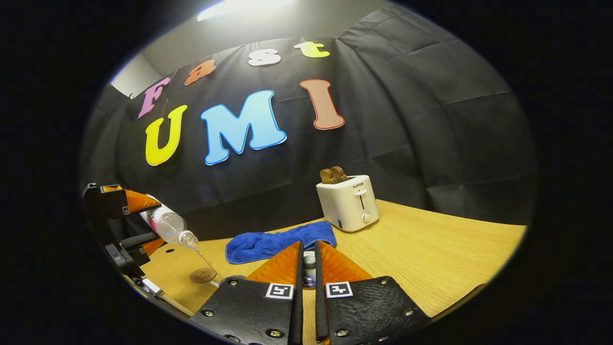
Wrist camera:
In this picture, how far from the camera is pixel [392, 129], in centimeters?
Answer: The depth is 60.9 centimeters.
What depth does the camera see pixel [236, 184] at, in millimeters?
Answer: The camera is 609 millimeters from pixel [236, 184].
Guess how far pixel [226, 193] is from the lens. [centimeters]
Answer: 59.9 centimeters.
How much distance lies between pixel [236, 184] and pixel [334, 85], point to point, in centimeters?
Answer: Around 79.4 centimeters, point to point.
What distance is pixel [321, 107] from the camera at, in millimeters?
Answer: Maybe 706 millimeters.
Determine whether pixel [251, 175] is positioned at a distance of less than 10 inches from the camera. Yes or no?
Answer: No
